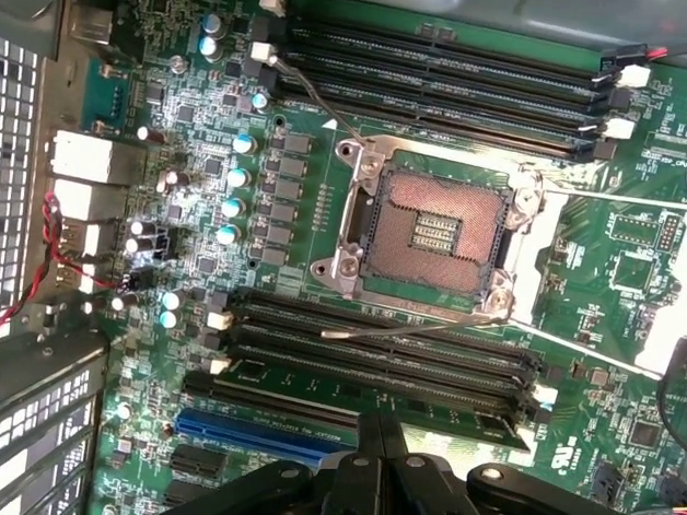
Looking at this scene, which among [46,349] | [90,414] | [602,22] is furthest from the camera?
[90,414]

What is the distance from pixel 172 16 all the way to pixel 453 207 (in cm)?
15.3

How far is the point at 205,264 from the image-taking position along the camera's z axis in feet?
0.673

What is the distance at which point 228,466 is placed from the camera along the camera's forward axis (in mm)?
219

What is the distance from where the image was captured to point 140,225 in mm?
194

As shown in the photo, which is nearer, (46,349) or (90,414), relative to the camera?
(46,349)

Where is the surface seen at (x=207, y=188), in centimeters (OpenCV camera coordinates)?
(-6.4, -3.2, 20.1)

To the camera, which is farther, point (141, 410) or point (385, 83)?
point (141, 410)

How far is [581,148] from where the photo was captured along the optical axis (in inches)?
7.23

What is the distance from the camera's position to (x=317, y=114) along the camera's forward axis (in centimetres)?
19.5

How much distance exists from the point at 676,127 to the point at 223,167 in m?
0.202

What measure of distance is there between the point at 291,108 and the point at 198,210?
0.064 metres

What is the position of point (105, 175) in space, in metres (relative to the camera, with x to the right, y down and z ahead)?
(-0.096, -0.033, 0.173)

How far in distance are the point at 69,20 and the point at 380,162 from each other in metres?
0.136

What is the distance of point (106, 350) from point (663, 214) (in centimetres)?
27.1

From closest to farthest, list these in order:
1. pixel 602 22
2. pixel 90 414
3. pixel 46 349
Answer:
pixel 602 22
pixel 46 349
pixel 90 414

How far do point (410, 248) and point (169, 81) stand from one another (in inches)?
5.31

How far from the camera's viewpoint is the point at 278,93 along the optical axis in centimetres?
18.9

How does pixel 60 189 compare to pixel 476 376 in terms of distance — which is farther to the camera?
pixel 476 376

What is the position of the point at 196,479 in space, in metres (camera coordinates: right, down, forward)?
(-0.076, 0.115, 0.220)

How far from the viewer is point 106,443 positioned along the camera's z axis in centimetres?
22.0

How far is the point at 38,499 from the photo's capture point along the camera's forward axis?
0.611 feet

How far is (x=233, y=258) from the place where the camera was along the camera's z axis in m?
0.205
